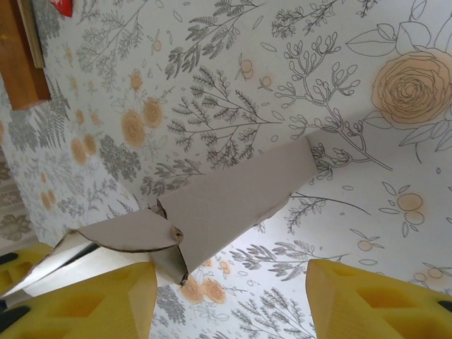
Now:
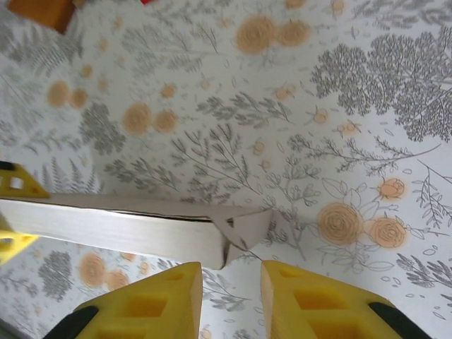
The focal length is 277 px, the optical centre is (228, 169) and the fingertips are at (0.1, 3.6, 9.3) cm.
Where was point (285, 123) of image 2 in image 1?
[255, 11]
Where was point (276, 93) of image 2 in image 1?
out of view
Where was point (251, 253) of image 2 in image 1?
[315, 198]
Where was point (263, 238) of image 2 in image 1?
[317, 173]
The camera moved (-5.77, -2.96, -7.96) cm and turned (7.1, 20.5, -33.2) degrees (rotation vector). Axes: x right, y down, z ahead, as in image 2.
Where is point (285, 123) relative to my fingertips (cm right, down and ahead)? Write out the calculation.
Same point in image 1: (255, 11)
Lens distortion: small
Without the rotation = (255, 11) rotated by (-7.1, -20.5, 33.2) degrees = (229, 65)
Disparity in y = 65 - 123 = -58 px
Pixels from centre = 65 - 169 = -104 px
Depth = (focal length × move down - pixels from centre × move ahead) / disparity = (277 × (-2.96) - (-104) × (-7.96)) / (-58) = (-819.92 - 827.84) / (-58) = -1647.76 / (-58) = 28.4 cm
Right of the camera = (x - centre x) × depth / focal length = (285 - 228) × 28.4 / 277 = 5.8 cm
Down from the camera = (y - centre y) × depth / focal length = (123 - 169) × 28.4 / 277 = -4.7 cm
From the fingertips = (right, down, depth) - fingertips = (5.8, -4.7, 28.4) - (0.1, 3.6, 9.3) = (5.7, -8.3, 19.1) cm
Is that point where the fingertips would close? no
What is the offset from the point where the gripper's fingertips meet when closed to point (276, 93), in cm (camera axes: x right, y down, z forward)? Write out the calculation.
Same point in image 1: out of view, so can't triangulate
Estimated depth ≈ 29.2 cm
Right of the camera = (x - centre x) × depth / focal length = (276 - 228) × 29.2 / 277 = 5.1 cm
Down from the camera = (y - centre y) × depth / focal length = (93 - 169) × 29.2 / 277 = -8.0 cm
From the fingertips = (right, down, depth) - fingertips = (5.1, -8.0, 29.2) - (0.1, 3.6, 9.3) = (5.0, -11.6, 19.9) cm
Is that point where the fingertips would close? no
